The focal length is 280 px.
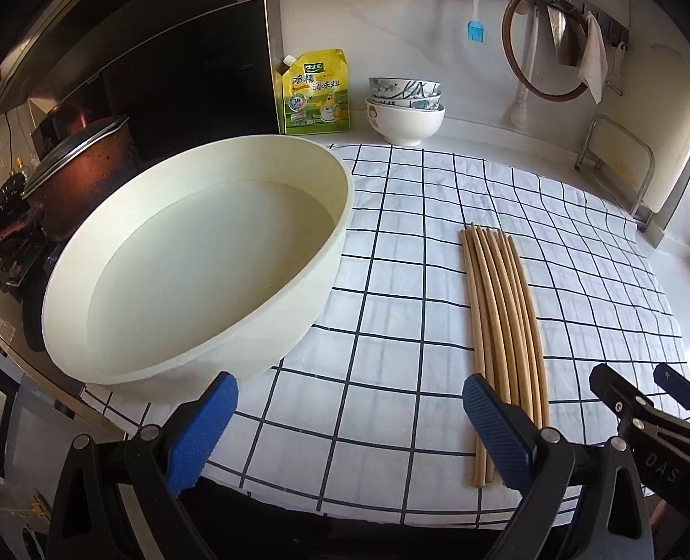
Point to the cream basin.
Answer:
(199, 273)

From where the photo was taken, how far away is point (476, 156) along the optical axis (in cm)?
42.6

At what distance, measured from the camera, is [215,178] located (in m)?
0.297

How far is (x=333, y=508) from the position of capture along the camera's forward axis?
11.6 centimetres

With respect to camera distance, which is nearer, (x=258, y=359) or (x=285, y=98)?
(x=258, y=359)

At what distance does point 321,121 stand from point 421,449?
1.713ft

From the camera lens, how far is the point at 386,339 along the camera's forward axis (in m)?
0.194

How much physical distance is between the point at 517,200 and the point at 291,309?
13.60 inches

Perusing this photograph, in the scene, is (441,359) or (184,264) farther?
(184,264)

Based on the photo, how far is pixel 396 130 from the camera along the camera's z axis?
0.398m

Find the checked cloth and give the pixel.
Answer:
(397, 309)

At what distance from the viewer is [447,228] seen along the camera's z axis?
27.7cm

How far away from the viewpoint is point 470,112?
0.448 metres

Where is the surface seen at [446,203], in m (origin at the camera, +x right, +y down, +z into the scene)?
(0.118, -0.091, 0.307)

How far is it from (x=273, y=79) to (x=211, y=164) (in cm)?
22.9

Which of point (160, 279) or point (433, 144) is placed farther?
point (433, 144)

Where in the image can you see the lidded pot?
[71,182]

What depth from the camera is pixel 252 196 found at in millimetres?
282

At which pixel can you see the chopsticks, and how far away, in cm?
[502,323], 19.1 cm

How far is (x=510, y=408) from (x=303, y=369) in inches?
5.30

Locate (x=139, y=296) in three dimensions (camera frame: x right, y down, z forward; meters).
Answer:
(-0.182, 0.012, 0.200)

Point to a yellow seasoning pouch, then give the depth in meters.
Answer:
(316, 98), 0.445 meters
